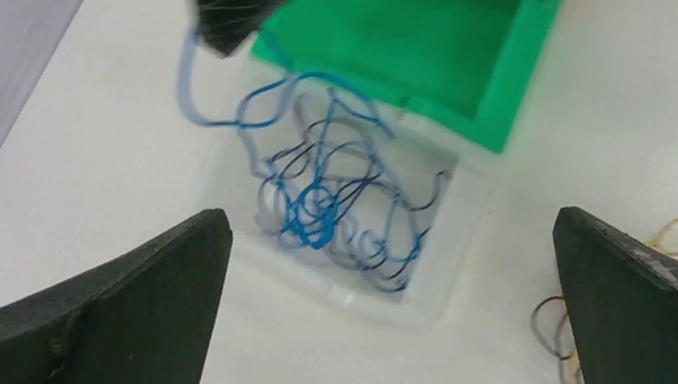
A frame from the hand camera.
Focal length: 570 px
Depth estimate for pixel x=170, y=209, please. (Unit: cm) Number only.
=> 50.3
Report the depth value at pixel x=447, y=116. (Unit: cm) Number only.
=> 33.8
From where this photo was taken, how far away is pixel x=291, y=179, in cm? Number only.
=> 44.7
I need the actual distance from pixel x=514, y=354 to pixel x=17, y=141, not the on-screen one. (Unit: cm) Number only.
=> 51.8
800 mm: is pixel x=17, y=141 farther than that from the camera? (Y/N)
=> N
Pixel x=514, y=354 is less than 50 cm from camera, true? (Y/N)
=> Y
